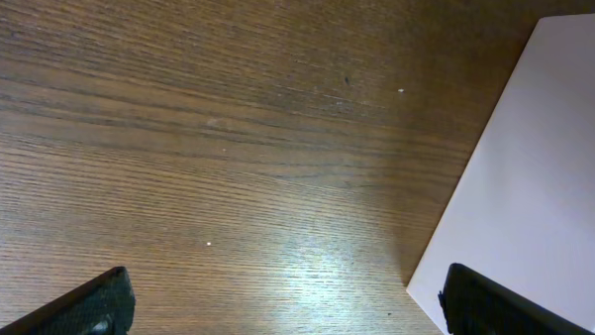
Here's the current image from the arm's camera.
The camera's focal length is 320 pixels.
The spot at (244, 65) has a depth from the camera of 15 centimetres.
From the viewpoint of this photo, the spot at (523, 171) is 17 centimetres away.
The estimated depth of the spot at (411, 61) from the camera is 17 centimetres.
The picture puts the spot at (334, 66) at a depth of 16 centimetres.
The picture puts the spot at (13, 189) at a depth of 13 centimetres.
